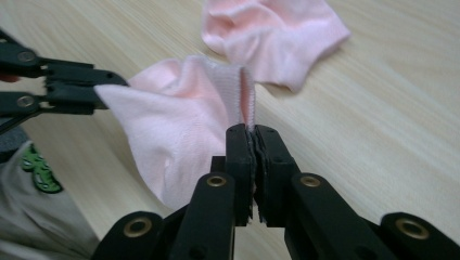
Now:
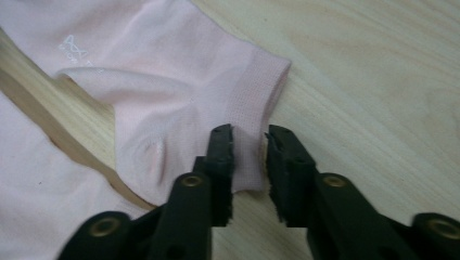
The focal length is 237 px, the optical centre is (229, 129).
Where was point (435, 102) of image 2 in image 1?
out of view
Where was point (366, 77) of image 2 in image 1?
[449, 91]
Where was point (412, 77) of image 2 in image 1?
out of view
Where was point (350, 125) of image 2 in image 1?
[440, 122]
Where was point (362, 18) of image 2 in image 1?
[443, 52]
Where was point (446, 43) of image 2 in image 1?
out of view
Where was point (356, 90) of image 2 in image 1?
[442, 99]
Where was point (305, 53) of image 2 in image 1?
[401, 73]
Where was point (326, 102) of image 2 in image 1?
[419, 106]
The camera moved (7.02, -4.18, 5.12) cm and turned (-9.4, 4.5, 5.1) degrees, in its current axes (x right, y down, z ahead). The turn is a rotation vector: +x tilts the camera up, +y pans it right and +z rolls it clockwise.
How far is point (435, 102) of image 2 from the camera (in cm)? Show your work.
In image 1: out of view, so can't triangulate
Estimated depth ≈ 11.6 cm
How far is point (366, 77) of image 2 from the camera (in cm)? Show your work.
In image 1: (449, 91)
Lens distortion: small
Corrected for the turn = (449, 91) rotated by (9.4, -4.5, -5.1) degrees = (420, 35)
Disparity in x = 420 − 366 = 54 px
Pixels from centre = 420 − 229 = 191 px
Depth = (focal length × move right − pixels from centre × move ahead) / disparity = (237 × 7.02 − 191 × 5.12) / 54 = (1663.74 − 977.92) / 54 = 685.82 / 54 = 12.7 cm
